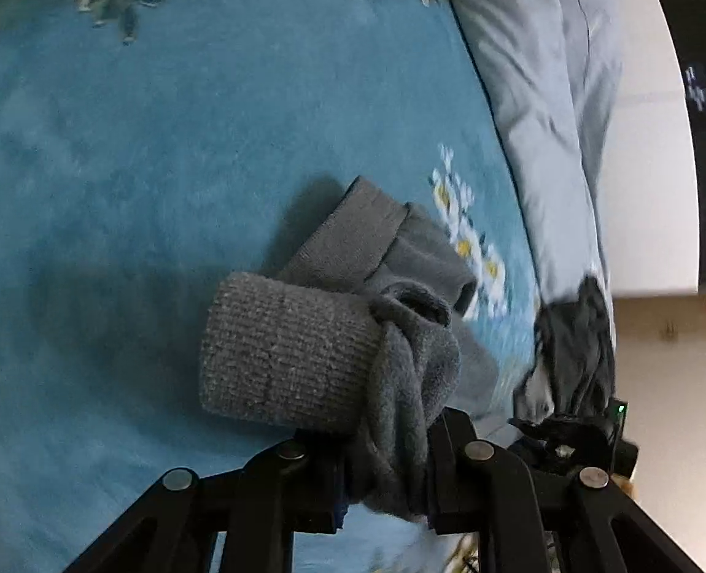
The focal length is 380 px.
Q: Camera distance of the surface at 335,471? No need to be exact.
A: approximately 8 cm
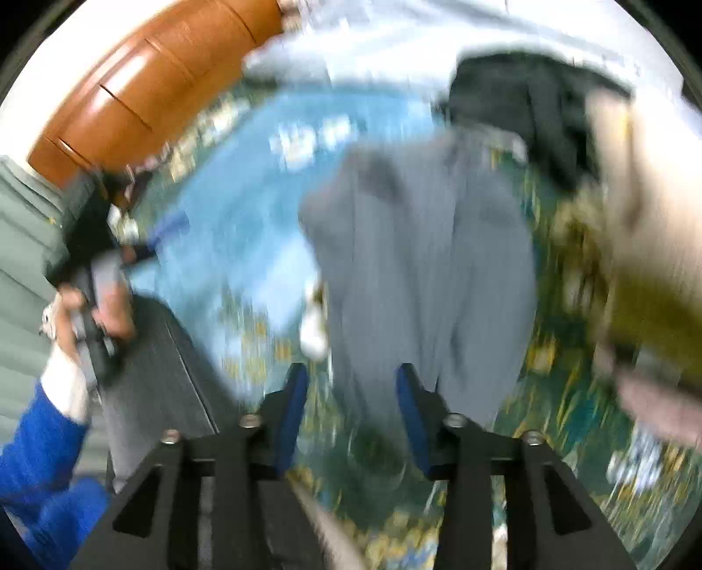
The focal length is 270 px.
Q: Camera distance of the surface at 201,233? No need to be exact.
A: approximately 44 cm
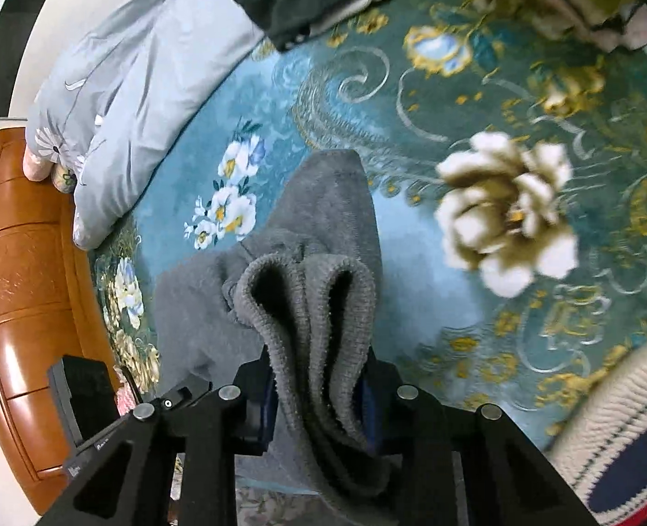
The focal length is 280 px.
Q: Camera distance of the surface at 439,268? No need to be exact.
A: approximately 26 cm
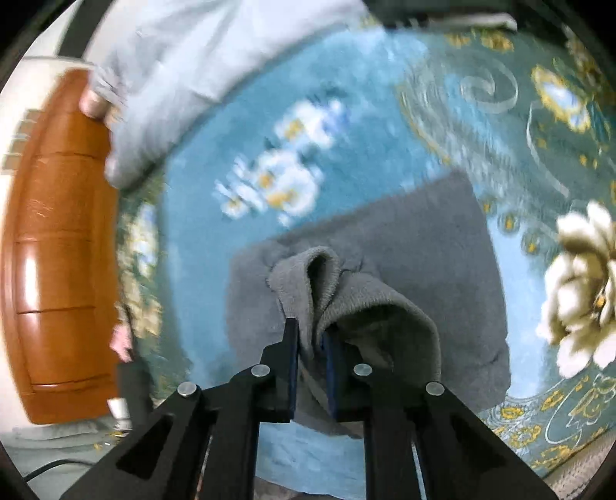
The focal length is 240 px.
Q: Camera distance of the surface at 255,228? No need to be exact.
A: approximately 28 cm
